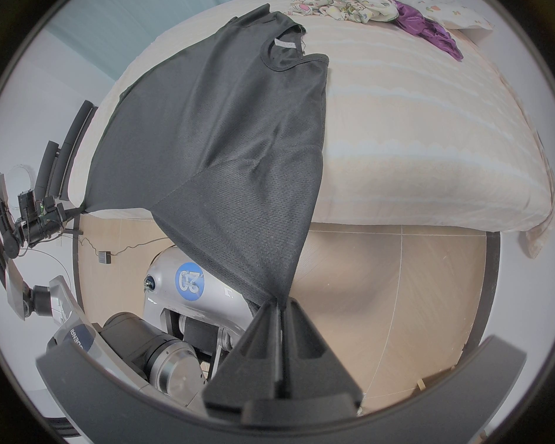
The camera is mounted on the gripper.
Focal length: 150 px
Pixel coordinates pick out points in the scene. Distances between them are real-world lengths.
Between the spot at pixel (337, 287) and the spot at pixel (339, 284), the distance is 1.2 cm.
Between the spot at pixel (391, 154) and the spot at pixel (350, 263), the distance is 46.1 cm.
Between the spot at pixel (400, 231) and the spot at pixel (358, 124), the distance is 53.0 cm.
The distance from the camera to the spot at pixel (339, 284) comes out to 50.4 cm.
